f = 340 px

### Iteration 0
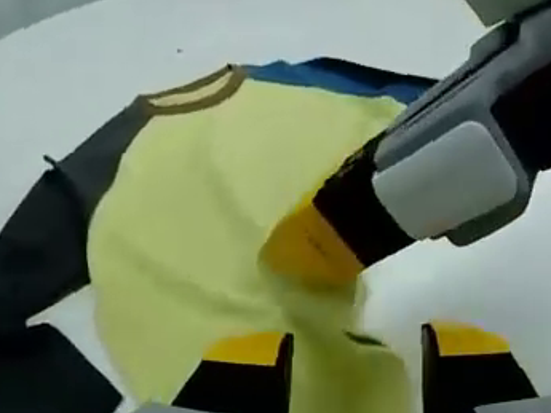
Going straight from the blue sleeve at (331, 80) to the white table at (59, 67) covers 17 inches.

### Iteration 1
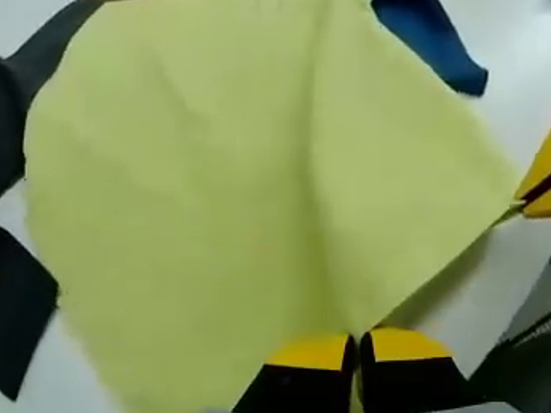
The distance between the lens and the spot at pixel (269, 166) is 8 inches.
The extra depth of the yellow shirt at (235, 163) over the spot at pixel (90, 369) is 2 inches.

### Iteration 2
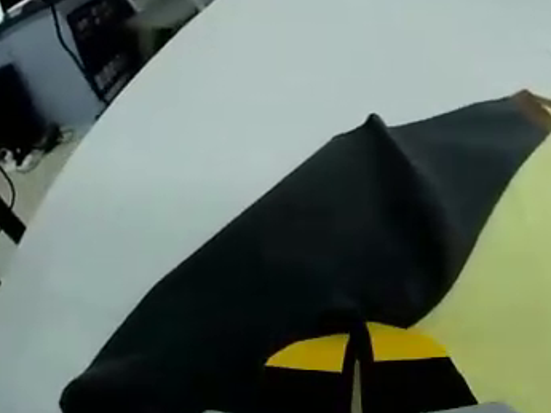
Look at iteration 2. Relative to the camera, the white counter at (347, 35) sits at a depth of 12 inches.
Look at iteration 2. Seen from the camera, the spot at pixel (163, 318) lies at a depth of 5 inches.

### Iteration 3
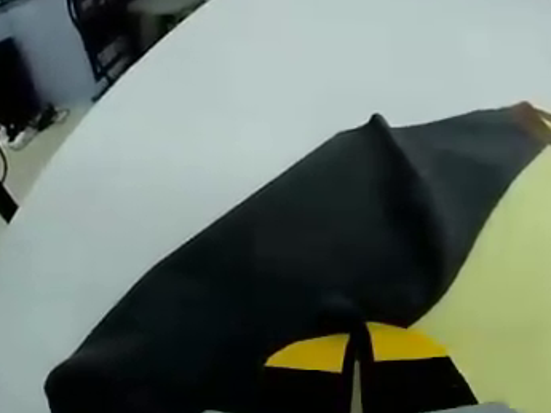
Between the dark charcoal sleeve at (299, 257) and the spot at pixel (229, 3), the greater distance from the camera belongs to the spot at pixel (229, 3).
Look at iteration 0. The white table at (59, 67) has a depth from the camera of 18 inches.

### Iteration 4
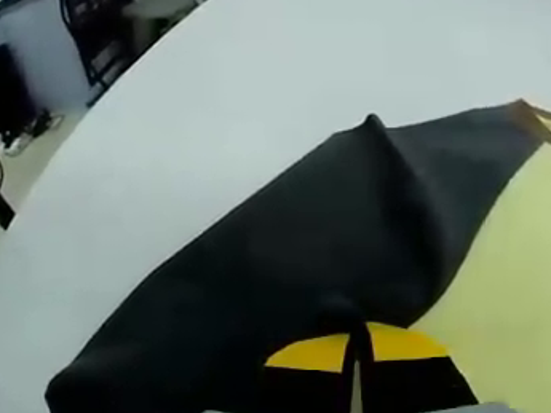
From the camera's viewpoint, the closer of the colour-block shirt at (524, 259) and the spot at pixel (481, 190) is the colour-block shirt at (524, 259).
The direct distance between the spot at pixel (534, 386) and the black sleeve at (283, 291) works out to 4 inches.
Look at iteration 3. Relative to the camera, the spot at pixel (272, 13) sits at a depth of 14 inches.

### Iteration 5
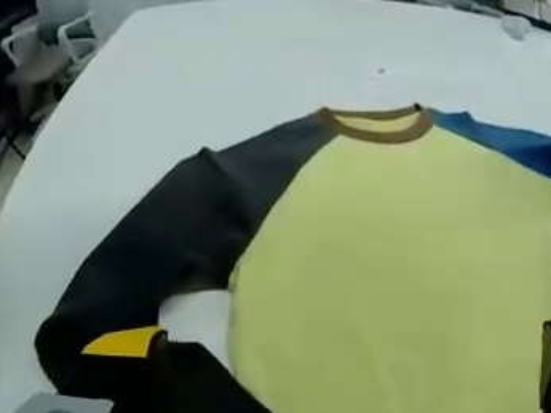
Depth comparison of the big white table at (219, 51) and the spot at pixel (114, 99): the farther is the big white table at (219, 51).
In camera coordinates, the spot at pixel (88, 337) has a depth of 7 inches.
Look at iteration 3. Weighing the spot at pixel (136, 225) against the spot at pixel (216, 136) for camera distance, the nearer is the spot at pixel (136, 225).
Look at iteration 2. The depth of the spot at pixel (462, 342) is 4 inches.
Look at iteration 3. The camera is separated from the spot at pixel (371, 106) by 9 inches.
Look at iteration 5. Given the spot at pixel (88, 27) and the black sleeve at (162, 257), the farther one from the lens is the spot at pixel (88, 27).
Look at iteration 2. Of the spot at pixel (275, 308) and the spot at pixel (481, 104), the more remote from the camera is the spot at pixel (481, 104).
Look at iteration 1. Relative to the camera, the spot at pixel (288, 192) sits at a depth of 8 inches.
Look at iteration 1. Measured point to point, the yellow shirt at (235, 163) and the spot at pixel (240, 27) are 5 inches apart.
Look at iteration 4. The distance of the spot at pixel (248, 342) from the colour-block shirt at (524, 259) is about 5 inches.
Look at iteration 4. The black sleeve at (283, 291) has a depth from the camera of 5 inches.
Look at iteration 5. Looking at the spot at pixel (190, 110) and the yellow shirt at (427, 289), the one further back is the spot at pixel (190, 110).
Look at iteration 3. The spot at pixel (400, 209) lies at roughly 6 inches from the camera.
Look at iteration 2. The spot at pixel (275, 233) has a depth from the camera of 6 inches.
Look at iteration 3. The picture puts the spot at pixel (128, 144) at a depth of 9 inches.
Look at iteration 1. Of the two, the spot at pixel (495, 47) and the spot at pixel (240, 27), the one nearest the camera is the spot at pixel (240, 27).
